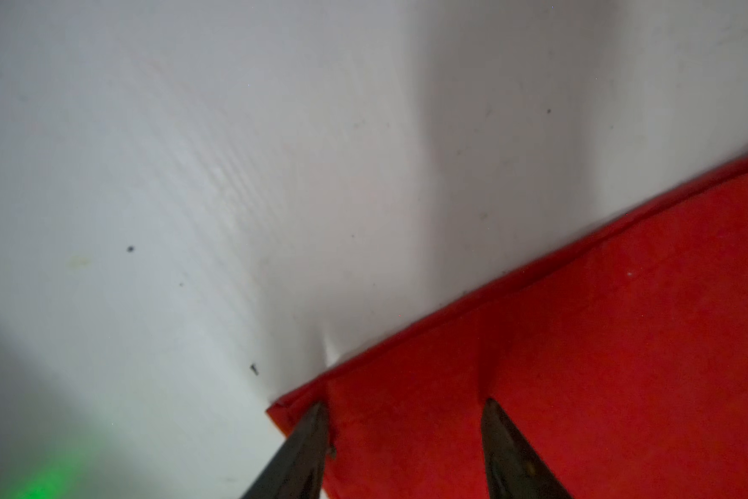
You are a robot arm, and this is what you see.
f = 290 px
up-down alignment to the red cloth at 637,347, tool frame (inches) = 0.4 up
the red cloth at 637,347 side relative to gripper (left/right) = right
the red cloth at 637,347 ahead of fingertips along the gripper's pointing direction (inches) = 0.6
